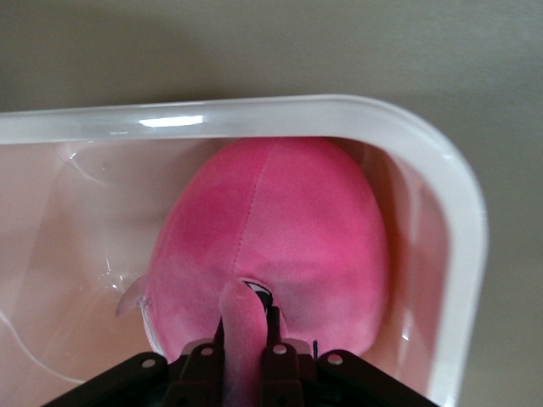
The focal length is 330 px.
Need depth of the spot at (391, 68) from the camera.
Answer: Roughly 9.0 inches.
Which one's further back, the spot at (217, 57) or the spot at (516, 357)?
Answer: The spot at (516, 357).
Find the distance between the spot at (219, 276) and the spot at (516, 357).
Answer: Roughly 11.7 inches.
